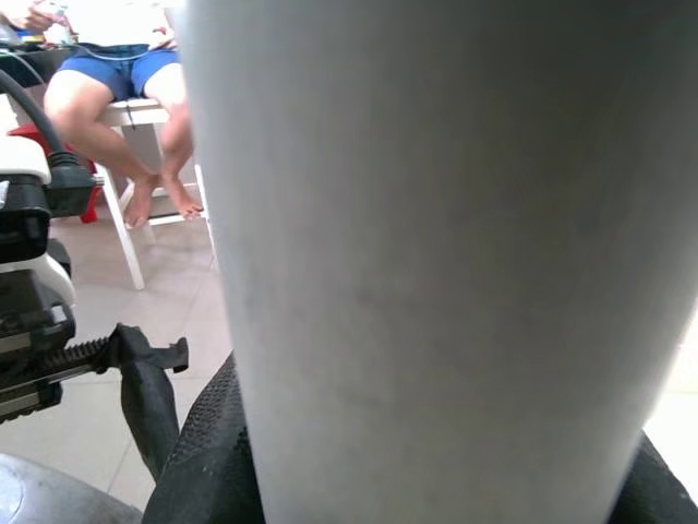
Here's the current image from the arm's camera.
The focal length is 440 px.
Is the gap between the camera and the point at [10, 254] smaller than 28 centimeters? yes
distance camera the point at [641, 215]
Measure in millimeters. 43 millimeters
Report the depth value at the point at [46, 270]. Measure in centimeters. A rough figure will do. 18 centimeters
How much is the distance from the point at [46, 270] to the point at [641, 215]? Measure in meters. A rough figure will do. 0.20 meters
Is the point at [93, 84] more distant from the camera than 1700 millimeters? no
